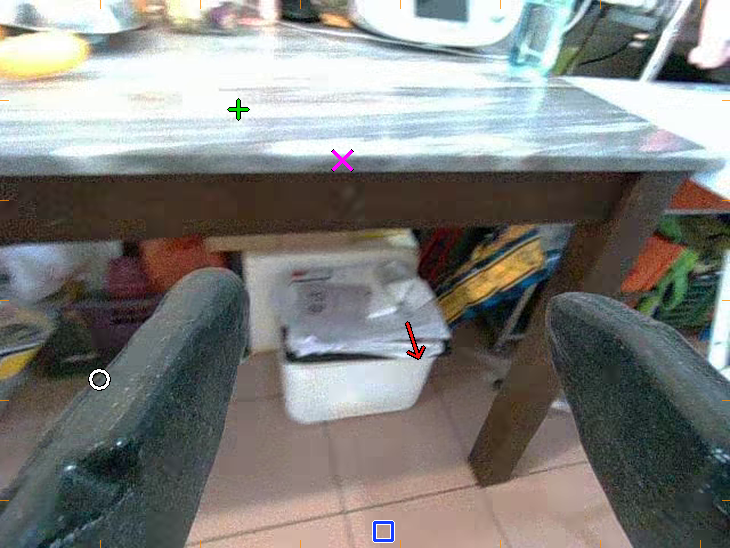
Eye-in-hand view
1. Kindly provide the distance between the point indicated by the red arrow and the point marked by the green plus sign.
Estimated: 60.8 cm.
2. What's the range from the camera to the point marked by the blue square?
I'd say 81.5 cm.
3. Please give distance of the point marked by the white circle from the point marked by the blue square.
87.2 cm
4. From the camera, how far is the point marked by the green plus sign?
Its depth is about 37.8 cm.
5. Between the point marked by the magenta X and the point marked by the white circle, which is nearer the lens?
The point marked by the white circle.
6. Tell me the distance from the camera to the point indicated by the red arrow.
It's about 87.2 cm away.
